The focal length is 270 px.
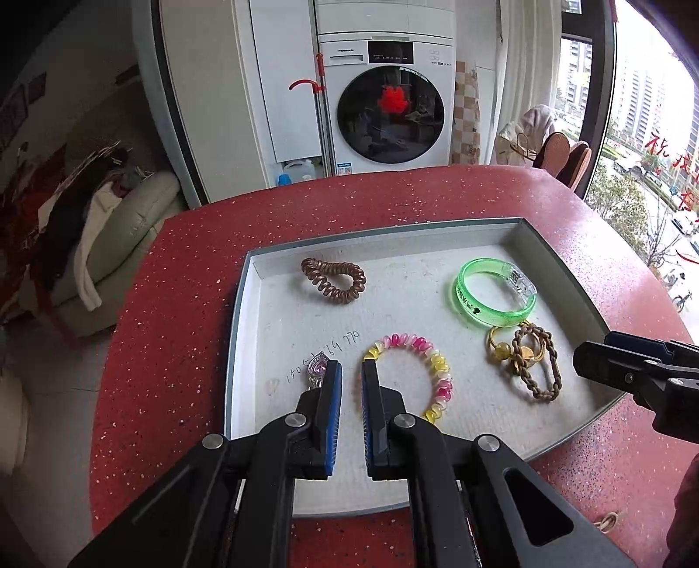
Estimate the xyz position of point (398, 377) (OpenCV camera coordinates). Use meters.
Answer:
(0.032, 0.055, 0.180)

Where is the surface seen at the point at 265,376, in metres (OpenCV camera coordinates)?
(-0.065, 0.058, 0.188)

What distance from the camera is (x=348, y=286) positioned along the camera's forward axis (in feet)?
0.78

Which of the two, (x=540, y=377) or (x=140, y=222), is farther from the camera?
(x=140, y=222)

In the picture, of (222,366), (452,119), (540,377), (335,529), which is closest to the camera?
(335,529)

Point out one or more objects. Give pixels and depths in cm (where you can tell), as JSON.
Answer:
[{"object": "small silver-pink pendant", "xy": [316, 369]}, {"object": "brown spiral hair tie", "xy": [334, 281]}, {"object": "pink-yellow bead bracelet", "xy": [419, 375]}, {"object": "green bangle", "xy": [496, 291]}, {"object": "washing machine", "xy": [389, 109], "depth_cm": 96.7}, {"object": "grey tray", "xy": [244, 314], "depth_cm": 20.0}]

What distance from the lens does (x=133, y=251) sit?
2.120 feet

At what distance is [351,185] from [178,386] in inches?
13.41

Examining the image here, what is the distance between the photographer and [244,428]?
149 millimetres

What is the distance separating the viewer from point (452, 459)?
6.6 centimetres

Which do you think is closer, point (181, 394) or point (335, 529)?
point (335, 529)

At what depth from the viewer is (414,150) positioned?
113.1cm

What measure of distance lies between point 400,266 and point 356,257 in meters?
0.04

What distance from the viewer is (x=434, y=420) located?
155mm

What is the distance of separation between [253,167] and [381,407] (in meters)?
1.01

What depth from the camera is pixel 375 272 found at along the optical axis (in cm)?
24.8

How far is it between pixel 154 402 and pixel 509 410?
0.939ft

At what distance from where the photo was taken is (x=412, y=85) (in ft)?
2.89
